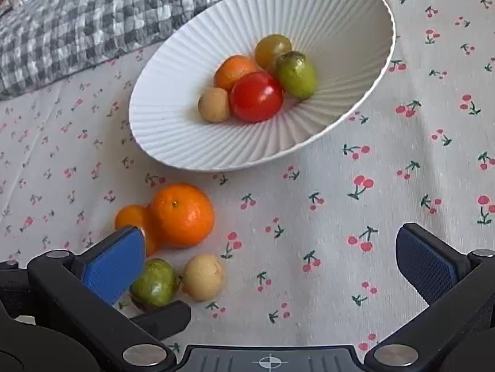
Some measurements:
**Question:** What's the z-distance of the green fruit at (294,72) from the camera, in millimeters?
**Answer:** about 296 millimeters

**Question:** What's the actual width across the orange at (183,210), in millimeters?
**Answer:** about 36 millimeters

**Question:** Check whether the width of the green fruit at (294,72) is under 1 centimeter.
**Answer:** no

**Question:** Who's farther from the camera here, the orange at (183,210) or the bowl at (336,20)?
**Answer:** the bowl

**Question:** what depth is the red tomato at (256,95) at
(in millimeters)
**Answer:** about 304 millimeters

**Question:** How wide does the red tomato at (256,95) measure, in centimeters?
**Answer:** about 4 centimeters

